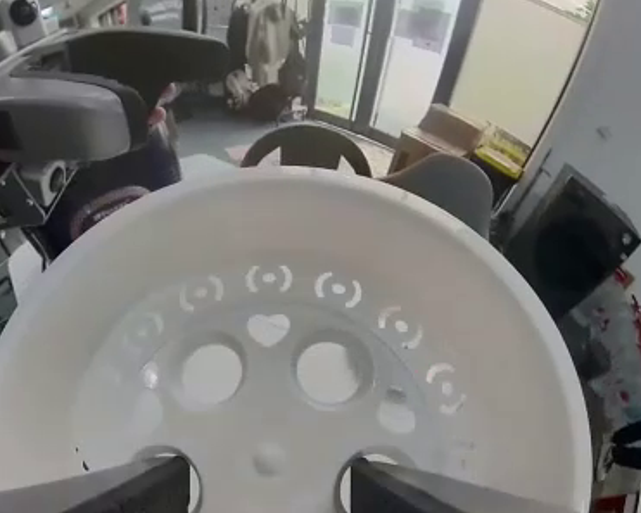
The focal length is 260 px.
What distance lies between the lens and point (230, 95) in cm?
393.8

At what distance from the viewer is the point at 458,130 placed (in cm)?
247.7

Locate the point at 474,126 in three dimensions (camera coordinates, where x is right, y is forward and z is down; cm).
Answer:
(144.3, 240.6, -126.3)

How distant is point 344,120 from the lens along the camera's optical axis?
12.544 feet

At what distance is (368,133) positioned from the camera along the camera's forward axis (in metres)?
3.734

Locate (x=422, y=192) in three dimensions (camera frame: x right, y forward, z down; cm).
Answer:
(40.5, 108.4, -26.3)

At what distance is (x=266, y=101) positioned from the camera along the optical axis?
371.8cm

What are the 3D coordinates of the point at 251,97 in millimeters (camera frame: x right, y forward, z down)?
(-931, 3832, -2442)

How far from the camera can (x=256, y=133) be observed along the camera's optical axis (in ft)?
11.679

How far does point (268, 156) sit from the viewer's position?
131.7 centimetres

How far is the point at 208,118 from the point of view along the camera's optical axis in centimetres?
405.4

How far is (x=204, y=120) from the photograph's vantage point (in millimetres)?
3997
